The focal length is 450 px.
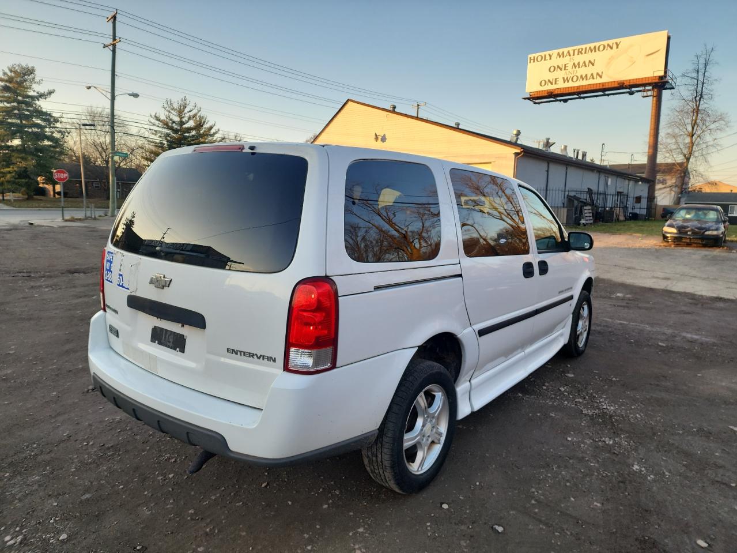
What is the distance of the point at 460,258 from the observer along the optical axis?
2877 mm

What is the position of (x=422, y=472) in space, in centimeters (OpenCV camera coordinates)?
(32, 115, 267)

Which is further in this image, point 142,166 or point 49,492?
point 142,166

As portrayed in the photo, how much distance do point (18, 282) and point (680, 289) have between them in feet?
43.1

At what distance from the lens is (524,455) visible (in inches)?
121

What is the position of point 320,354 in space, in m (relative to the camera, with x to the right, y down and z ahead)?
(-0.21, 0.35, 2.03)

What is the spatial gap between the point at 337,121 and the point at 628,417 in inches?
1259

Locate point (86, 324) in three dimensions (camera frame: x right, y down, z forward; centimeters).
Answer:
(-358, 61, 576)

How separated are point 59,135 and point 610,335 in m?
58.5

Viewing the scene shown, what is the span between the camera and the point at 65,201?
55.3 m

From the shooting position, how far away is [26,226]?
20618mm

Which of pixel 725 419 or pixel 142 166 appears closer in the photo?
pixel 725 419

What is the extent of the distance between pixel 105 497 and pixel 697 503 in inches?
133

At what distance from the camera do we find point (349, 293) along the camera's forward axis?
2123mm

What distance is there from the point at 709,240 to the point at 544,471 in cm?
1863

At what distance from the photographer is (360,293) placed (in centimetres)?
217

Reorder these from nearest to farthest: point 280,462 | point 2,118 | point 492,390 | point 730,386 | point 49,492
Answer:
point 280,462
point 49,492
point 492,390
point 730,386
point 2,118

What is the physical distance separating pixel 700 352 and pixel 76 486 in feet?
21.1

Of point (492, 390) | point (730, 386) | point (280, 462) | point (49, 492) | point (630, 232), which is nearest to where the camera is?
point (280, 462)

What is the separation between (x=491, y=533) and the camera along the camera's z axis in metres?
2.35

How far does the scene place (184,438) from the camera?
220 cm

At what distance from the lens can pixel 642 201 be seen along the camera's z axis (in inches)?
1772
